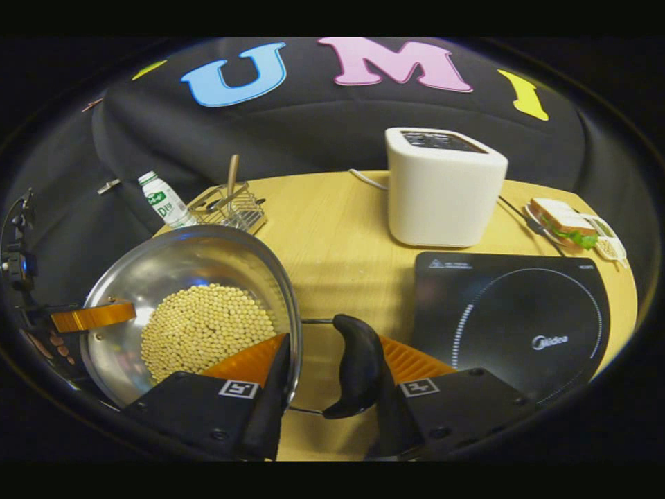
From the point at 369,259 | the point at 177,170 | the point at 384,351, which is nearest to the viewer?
the point at 384,351

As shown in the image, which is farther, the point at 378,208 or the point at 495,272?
the point at 378,208

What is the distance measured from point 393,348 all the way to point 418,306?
68 millimetres

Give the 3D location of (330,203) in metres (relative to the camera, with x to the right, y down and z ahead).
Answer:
(-0.004, -0.102, 0.402)

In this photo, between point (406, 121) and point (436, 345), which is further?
point (406, 121)

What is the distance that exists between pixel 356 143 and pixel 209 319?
1.916 feet

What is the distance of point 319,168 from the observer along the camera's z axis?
2.041 ft

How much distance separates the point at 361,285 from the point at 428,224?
4.65 inches

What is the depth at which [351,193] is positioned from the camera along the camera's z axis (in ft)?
1.389

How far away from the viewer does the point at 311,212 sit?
0.390 metres

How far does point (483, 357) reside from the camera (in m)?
0.110

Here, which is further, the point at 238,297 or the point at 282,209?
the point at 282,209

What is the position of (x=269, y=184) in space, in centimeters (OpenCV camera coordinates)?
(-17.5, -21.0, 54.4)

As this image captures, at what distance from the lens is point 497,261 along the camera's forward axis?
17.5 centimetres

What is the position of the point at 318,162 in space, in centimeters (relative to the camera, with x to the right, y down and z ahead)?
(-4.2, -31.0, 60.1)

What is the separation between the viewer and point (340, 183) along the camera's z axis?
46.9cm

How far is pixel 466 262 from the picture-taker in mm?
184

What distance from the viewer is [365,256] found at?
283mm

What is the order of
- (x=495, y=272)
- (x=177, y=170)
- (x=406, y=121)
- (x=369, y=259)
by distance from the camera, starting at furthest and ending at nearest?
(x=177, y=170)
(x=406, y=121)
(x=369, y=259)
(x=495, y=272)

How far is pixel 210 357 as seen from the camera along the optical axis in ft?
0.479

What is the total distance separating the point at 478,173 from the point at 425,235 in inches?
4.75

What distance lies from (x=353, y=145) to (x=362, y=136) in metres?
0.044

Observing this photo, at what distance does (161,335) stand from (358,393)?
230 millimetres
